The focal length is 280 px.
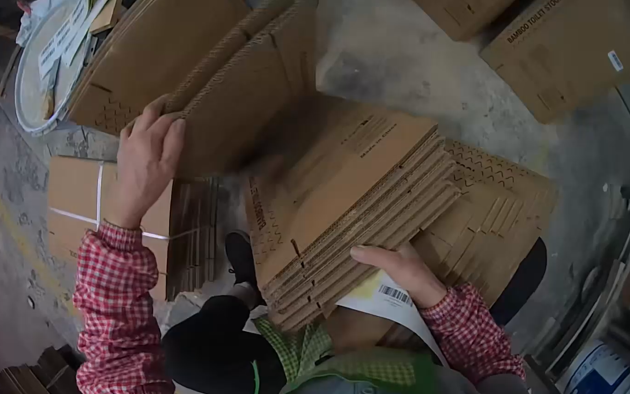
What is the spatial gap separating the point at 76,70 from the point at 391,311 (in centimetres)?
61.2

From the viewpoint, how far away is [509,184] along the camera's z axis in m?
0.394

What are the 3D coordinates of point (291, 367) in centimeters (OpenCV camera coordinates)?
(-3.8, 30.6, 44.2)

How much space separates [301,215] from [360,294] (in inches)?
5.46

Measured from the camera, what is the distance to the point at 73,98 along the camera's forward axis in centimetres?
31.7

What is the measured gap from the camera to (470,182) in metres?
0.415

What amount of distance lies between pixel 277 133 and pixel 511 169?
1.884 ft

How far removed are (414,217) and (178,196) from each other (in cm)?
51.0

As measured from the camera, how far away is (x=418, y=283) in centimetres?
32.6

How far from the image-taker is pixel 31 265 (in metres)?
0.868

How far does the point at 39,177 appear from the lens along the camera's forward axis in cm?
81.0

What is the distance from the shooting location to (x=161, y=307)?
0.835 meters

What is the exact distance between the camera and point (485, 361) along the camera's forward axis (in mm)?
288

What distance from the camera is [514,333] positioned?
807mm

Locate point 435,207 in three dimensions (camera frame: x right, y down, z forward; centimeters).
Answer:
(15.7, 1.2, 34.4)

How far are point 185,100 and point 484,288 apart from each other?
0.493m

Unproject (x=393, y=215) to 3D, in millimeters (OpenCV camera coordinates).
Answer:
(97, 22, 343)
